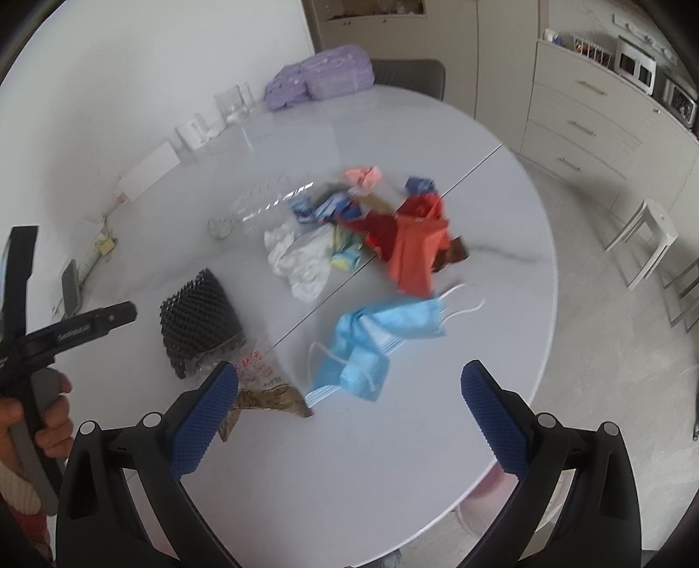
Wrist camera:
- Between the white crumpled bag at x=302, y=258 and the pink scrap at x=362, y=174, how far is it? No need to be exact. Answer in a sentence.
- It comes to 7 inches.
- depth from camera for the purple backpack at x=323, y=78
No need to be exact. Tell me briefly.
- Maybe 24 inches.
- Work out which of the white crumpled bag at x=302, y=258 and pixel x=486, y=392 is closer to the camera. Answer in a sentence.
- Pixel x=486, y=392 sits closer.
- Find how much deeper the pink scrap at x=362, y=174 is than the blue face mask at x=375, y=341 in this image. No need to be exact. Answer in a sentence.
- The pink scrap at x=362, y=174 is 7 inches farther back.
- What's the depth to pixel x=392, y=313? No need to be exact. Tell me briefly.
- 10 inches or so.
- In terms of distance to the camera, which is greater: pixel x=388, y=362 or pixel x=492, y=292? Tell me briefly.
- Pixel x=492, y=292.
